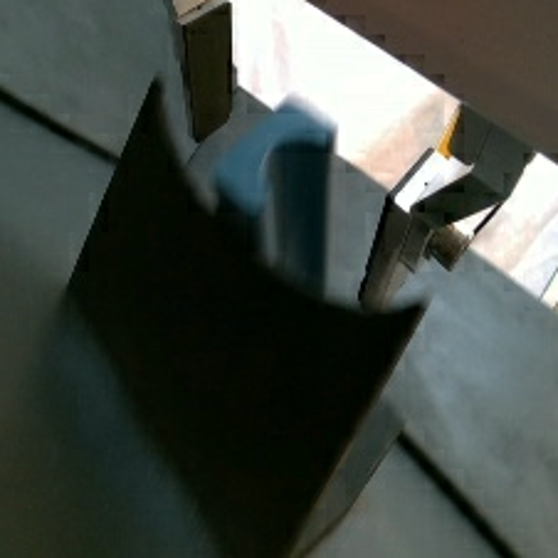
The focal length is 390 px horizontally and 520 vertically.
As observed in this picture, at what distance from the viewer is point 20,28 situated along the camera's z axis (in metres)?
0.30

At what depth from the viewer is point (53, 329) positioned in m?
0.13

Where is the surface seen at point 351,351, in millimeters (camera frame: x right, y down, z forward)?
(19, 14, 101)

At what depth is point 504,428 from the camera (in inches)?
12.23

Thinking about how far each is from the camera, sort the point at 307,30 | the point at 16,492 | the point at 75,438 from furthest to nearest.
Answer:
1. the point at 307,30
2. the point at 75,438
3. the point at 16,492

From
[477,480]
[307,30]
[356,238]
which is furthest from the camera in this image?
[307,30]

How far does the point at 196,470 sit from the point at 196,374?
0.02 metres

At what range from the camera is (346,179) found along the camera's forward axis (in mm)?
482

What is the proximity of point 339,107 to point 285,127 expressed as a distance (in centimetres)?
59.0

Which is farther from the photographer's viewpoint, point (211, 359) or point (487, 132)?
point (211, 359)

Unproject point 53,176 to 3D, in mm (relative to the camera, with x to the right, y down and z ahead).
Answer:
(-148, -50, 244)

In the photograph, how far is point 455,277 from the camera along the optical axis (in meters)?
0.40

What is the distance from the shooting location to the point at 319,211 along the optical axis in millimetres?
146

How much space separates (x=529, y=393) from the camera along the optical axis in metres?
0.33

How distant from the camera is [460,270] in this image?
40.5cm

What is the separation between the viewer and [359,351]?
10.0cm

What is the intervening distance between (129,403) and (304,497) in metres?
0.06

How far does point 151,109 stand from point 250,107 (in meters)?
0.44

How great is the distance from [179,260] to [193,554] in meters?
0.07

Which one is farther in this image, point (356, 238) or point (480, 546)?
point (356, 238)

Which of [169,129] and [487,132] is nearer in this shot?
[487,132]

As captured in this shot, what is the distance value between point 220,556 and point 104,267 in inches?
3.59

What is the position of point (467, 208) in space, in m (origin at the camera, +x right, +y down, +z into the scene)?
(0.044, -0.012, 0.091)
